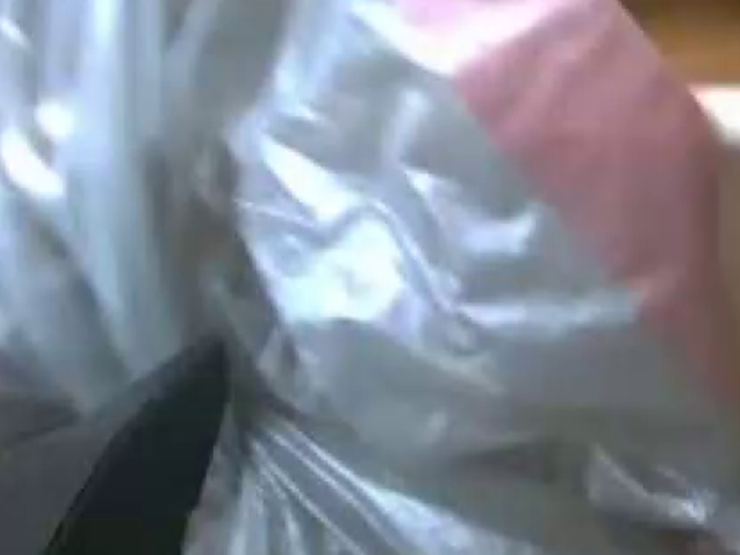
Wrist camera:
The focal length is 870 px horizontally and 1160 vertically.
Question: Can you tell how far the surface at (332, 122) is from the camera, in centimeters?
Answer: 14 centimeters.

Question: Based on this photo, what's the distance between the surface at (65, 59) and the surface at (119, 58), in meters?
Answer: 0.01 meters.

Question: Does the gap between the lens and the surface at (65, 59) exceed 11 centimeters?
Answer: Yes.

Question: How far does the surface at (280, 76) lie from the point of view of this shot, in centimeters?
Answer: 14 centimeters.

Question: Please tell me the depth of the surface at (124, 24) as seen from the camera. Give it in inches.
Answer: 6 inches.

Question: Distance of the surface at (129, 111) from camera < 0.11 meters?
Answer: No.

